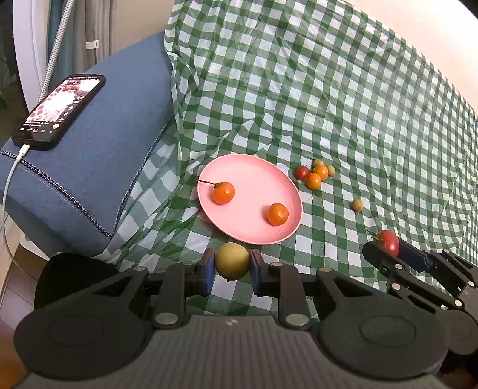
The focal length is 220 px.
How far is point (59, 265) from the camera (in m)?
0.210
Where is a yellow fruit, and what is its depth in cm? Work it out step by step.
Position in the image: (231, 262)
Opposite edges: (232, 242), (232, 280)
Span in pixels = 280 − 242 = 38 px
Physical span ≈ 2.3 cm
Distance = focal length × physical span / span in pixels = 220 × 2.3 / 38 = 13.3 cm
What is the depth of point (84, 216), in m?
0.201
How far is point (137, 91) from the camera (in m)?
0.305
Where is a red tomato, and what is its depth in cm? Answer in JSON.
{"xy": [387, 241], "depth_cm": 16.6}
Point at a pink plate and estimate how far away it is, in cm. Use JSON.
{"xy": [261, 185], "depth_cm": 43.6}
